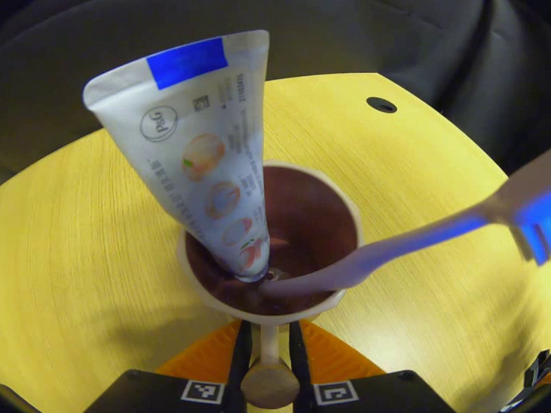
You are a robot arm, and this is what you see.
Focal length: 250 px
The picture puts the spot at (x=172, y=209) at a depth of 7.2 centimeters.
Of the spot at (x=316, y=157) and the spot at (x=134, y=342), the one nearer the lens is the spot at (x=134, y=342).
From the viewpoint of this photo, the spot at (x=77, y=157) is 25.4 centimeters away.
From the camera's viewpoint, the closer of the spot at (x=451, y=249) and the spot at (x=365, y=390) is the spot at (x=365, y=390).
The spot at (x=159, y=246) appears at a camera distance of 19.6 centimeters.
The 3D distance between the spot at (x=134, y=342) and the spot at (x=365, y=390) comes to 18.2 centimeters.
